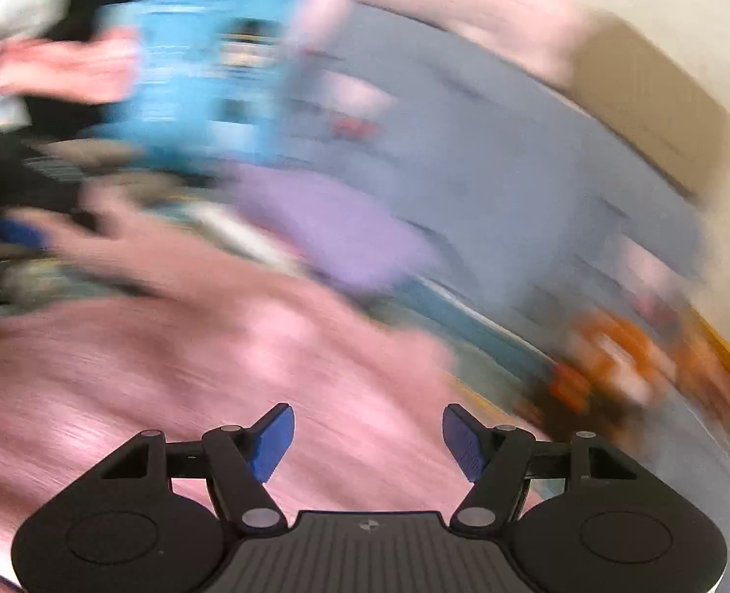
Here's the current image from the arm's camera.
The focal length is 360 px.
Between the spot at (497,133) and the spot at (164,529), the more distant from the lens is the spot at (497,133).
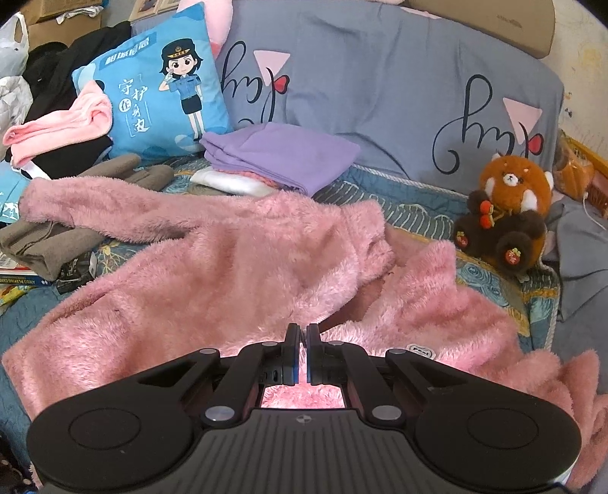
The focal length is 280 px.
Between the spot at (323,81) and the spot at (74,234), the more distant from the lens is the spot at (323,81).
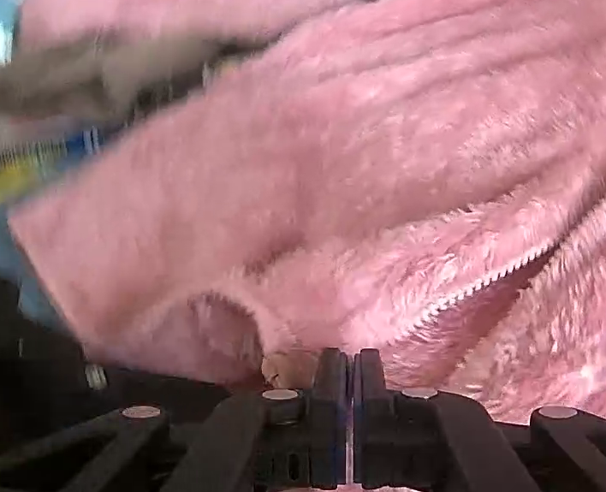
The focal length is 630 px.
Between the spot at (497,33) and the spot at (26,44), the more distant from the lens is the spot at (26,44).
